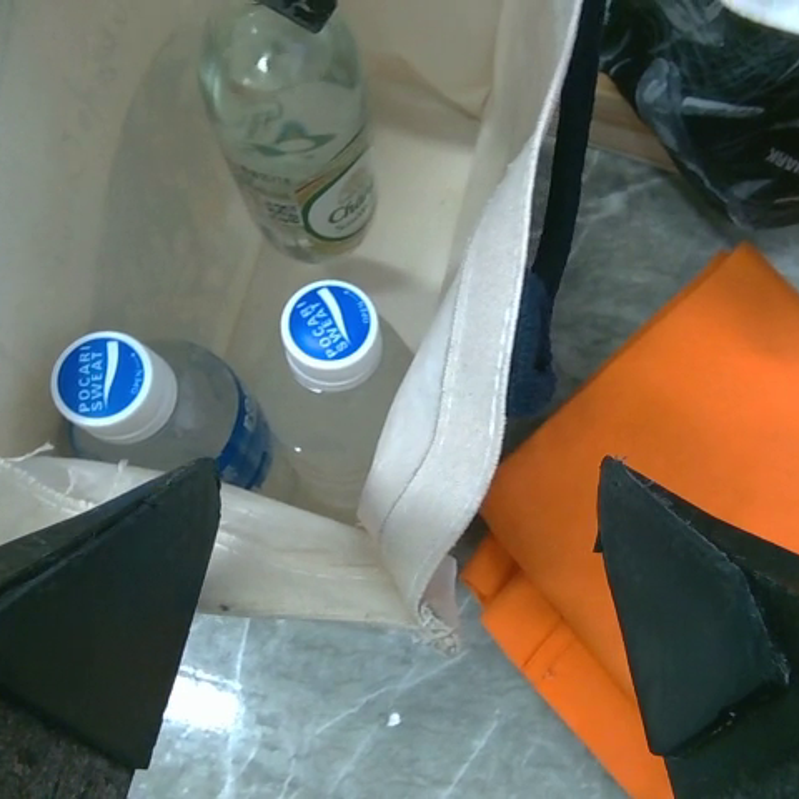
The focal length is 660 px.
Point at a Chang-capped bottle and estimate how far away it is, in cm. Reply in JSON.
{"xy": [283, 84], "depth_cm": 23.6}
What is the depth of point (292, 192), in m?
0.271
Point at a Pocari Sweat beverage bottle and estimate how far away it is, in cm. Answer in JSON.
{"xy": [160, 406], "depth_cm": 19.9}
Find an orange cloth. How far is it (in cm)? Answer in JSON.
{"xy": [738, 400], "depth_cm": 38.1}
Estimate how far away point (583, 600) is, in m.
0.343
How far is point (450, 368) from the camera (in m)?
0.174
